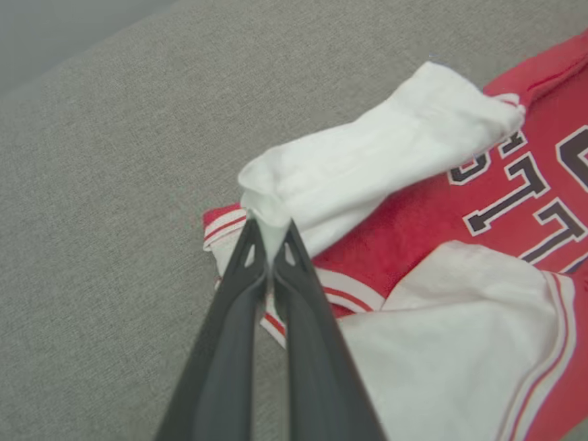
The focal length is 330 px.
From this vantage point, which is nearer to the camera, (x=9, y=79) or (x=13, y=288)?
(x=13, y=288)

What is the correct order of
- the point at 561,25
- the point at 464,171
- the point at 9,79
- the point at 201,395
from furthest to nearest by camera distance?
1. the point at 9,79
2. the point at 561,25
3. the point at 464,171
4. the point at 201,395

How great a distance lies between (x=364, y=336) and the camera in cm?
16.9

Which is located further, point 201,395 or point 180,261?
point 180,261

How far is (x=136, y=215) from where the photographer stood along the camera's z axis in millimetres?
212

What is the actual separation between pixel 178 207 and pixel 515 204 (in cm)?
21.2

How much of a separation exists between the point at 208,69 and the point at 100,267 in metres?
0.174

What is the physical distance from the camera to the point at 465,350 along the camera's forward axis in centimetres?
16.9

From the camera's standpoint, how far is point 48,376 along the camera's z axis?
18.3 centimetres

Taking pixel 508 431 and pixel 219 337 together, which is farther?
pixel 508 431

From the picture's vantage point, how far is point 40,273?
0.660 feet

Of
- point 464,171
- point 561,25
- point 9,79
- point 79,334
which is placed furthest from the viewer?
point 9,79

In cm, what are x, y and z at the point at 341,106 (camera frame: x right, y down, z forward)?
(3.4, -8.2, 23.6)

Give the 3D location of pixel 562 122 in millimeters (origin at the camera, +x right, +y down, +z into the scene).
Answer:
(178, -66, 229)

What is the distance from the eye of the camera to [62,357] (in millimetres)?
185

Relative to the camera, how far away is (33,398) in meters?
0.179

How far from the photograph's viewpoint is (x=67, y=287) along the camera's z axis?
19.8 centimetres

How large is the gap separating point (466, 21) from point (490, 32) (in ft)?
0.066

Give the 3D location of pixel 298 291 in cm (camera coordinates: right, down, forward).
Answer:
(0.1, 1.6, 7.7)

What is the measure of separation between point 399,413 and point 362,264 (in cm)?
7.6

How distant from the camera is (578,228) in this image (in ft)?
0.686

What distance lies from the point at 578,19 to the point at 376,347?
0.987 ft

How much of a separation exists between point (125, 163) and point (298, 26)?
0.594ft
